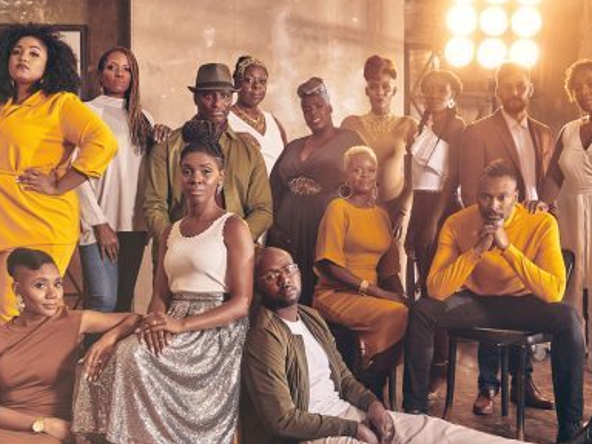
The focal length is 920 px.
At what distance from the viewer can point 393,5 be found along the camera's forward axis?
6941 millimetres

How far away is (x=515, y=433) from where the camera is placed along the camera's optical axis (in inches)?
158

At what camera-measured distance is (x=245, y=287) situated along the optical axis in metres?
3.23

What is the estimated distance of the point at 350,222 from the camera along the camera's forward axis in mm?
4127

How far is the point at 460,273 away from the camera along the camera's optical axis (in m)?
3.89

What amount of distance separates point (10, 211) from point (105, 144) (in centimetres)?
48

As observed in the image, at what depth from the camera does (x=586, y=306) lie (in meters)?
4.29

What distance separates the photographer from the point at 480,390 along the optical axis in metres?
4.61

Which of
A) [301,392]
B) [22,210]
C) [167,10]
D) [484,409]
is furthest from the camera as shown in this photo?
[167,10]

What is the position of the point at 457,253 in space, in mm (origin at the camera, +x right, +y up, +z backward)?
(697, -137, -3986)

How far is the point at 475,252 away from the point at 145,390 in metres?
1.54

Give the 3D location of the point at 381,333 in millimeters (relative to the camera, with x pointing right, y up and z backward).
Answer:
(367, -480, -3951)

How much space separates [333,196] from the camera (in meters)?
4.44

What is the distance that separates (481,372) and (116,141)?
2155mm

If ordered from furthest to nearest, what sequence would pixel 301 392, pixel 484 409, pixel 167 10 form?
pixel 167 10
pixel 484 409
pixel 301 392

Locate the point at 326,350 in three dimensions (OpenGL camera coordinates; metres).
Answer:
(0.11, -0.48, -3.43)

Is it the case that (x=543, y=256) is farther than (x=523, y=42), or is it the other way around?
(x=523, y=42)

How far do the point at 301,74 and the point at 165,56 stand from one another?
1.00 meters

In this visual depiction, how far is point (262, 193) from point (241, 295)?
3.11ft

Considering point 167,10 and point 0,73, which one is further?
point 167,10

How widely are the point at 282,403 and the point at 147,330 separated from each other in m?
0.52

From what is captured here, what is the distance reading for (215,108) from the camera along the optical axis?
4058 mm
